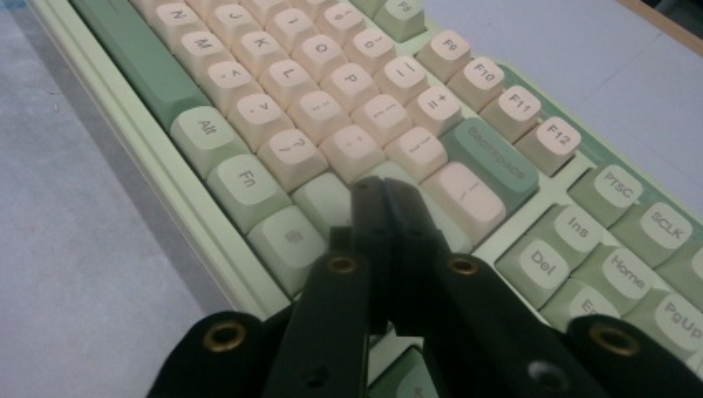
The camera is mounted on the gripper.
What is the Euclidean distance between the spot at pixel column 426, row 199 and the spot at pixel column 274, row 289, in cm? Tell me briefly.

Straight line: 5.6 cm.

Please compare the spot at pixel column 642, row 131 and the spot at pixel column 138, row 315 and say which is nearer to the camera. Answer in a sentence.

The nearer one is the spot at pixel column 138, row 315.

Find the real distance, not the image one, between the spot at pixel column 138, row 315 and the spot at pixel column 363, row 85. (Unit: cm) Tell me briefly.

Looks like 10.9 cm.

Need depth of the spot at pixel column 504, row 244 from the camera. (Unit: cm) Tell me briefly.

12.0 cm from the camera.

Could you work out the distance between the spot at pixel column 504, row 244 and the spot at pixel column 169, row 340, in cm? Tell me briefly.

That's roughly 11.0 cm.

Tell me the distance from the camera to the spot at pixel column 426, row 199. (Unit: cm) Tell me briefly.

Approximately 11.9 cm.

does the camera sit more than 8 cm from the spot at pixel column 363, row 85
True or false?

true

